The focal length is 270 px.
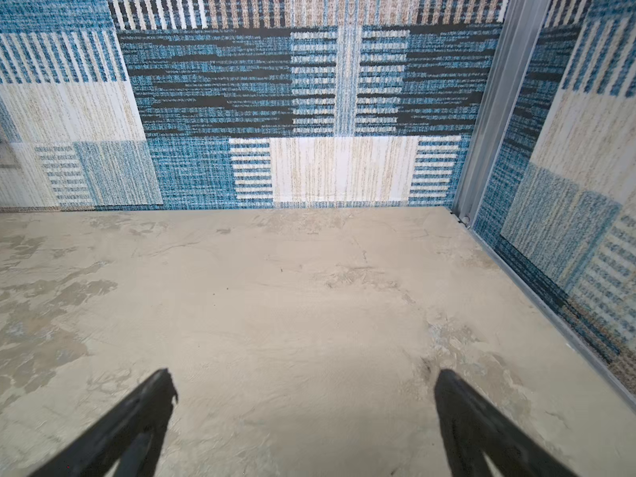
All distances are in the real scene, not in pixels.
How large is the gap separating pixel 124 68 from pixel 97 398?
0.43m

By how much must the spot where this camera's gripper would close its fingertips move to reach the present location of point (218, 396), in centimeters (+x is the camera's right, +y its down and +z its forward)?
(-7.4, 7.0, 11.9)

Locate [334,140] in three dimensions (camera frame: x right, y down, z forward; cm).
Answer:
(2.7, -15.9, 46.4)

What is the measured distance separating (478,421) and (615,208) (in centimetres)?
34.6

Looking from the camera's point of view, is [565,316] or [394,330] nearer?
[394,330]

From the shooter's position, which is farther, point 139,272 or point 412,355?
point 139,272

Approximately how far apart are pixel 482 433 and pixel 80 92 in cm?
60.3

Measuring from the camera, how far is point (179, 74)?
0.40 m

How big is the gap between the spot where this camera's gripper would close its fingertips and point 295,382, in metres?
0.15

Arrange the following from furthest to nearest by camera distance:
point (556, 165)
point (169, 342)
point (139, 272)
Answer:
point (556, 165) > point (139, 272) > point (169, 342)

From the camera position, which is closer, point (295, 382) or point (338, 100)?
point (295, 382)

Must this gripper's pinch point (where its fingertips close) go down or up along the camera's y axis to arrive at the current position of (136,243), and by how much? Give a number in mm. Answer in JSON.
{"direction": "up", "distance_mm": 43}

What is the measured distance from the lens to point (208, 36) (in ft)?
1.26

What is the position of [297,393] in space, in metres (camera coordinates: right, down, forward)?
(-0.017, 0.117, 0.219)

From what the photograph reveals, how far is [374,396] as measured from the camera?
0.22m

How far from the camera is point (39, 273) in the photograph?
32.5 cm

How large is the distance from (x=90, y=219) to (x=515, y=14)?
0.71m

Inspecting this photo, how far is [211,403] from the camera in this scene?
0.687ft

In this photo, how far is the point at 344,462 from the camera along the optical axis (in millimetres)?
183

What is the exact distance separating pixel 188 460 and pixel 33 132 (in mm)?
563

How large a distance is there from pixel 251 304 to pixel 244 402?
10.0 cm

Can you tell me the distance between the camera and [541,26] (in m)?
0.36

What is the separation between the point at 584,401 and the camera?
0.737 feet

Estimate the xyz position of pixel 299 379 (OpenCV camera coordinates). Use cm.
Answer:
(-1.6, 11.2, 22.8)

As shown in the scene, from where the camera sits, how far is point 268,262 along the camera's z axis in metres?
0.35

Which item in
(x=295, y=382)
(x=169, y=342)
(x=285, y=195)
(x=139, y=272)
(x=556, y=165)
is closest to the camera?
(x=295, y=382)

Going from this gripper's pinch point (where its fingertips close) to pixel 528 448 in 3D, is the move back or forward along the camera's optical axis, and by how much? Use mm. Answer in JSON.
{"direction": "back", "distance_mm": 30}
